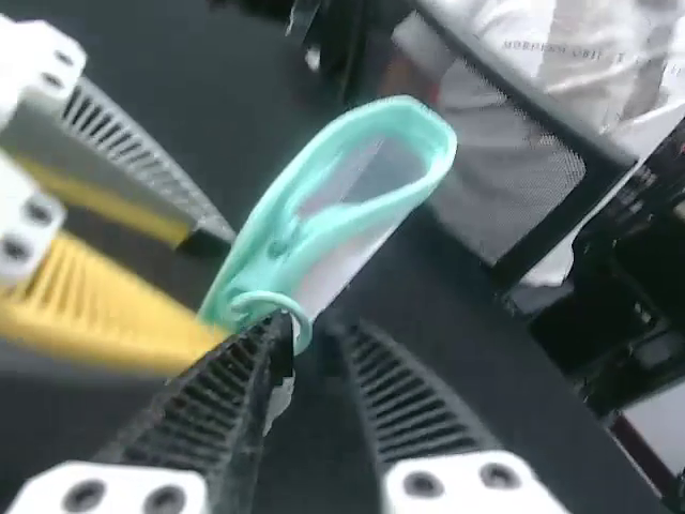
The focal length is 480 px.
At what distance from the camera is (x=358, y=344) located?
11.5 centimetres

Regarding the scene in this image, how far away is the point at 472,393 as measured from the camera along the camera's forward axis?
15.80 inches

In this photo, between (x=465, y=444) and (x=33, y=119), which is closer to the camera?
(x=465, y=444)

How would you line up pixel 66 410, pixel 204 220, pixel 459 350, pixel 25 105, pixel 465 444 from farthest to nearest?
pixel 459 350
pixel 66 410
pixel 204 220
pixel 25 105
pixel 465 444

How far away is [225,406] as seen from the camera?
0.297 ft

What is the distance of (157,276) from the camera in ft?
1.126

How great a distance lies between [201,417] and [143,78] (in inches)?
18.94

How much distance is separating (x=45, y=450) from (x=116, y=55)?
1.304ft

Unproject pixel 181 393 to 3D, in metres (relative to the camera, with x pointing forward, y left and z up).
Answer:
(0.090, 0.029, -0.026)

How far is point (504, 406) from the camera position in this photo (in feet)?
1.336

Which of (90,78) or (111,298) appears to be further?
(90,78)

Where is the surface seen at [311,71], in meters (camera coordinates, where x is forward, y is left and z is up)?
(0.667, 0.033, 0.245)

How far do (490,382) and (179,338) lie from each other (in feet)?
1.178

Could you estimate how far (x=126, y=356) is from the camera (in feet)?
0.339

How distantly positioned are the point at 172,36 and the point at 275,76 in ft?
0.413

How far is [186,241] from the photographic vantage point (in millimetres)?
155

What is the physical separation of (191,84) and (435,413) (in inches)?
20.01

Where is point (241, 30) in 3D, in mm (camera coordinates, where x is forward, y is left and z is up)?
(654, 127, 294)

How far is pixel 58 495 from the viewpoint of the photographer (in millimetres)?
66

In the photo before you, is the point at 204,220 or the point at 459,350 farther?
the point at 459,350

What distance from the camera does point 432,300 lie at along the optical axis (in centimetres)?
45.8

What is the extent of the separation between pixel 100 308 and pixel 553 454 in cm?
40.2

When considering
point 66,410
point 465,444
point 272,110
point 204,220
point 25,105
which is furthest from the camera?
point 272,110
